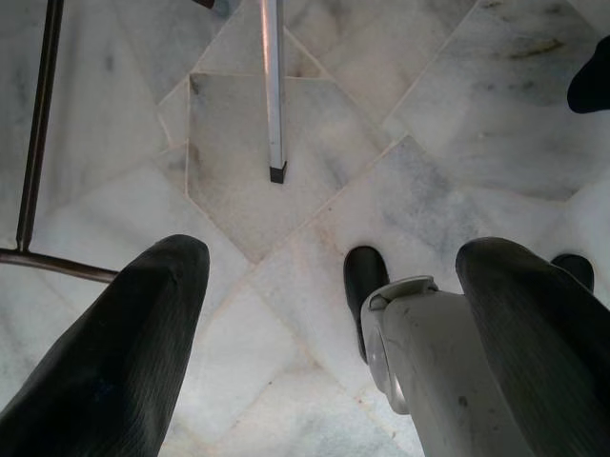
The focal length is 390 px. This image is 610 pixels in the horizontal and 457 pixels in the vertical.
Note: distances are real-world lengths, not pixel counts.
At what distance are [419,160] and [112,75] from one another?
0.539 m

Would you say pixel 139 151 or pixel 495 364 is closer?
pixel 495 364

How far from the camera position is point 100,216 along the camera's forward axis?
65.8cm

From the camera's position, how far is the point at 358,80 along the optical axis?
62.4 cm

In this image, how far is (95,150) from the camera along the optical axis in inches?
25.89

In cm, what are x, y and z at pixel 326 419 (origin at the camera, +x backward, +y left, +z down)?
(-63.4, -3.0, 32.1)

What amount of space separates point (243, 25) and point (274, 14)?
0.949 ft

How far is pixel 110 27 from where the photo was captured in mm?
654

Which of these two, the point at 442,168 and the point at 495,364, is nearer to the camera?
the point at 495,364

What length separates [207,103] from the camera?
641 mm

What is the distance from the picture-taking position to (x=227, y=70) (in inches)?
25.12

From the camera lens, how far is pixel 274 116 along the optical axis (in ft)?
1.665

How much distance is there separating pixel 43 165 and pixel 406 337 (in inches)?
27.11

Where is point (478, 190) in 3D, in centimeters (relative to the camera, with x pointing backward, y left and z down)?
(-61.0, -27.3, -5.7)

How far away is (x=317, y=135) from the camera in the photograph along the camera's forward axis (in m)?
0.628

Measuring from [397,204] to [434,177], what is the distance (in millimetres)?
72

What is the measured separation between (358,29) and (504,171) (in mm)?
330

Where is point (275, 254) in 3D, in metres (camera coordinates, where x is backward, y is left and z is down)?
(-0.635, 0.054, 0.046)

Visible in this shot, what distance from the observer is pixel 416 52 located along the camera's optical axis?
61.9 centimetres

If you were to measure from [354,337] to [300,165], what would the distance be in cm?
29.6

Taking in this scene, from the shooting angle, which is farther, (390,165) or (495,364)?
(390,165)
